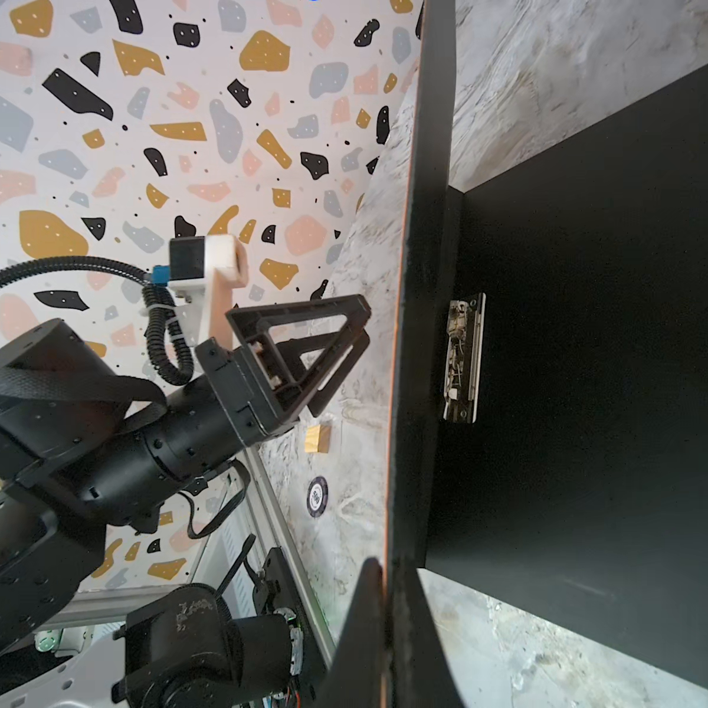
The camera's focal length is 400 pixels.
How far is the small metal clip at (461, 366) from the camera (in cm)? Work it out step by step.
Physical size ≈ 9.4 cm
Edges: (457, 423), (467, 298)
Size in pixels = √((467 − 457)² + (423 − 298)²) = 125 px
Depth = focal length × physical size ÷ size in pixels = 400 × 9.4 ÷ 125 = 30.1 cm
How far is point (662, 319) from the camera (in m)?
0.21
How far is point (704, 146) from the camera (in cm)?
21.7
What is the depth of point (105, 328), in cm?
50.4
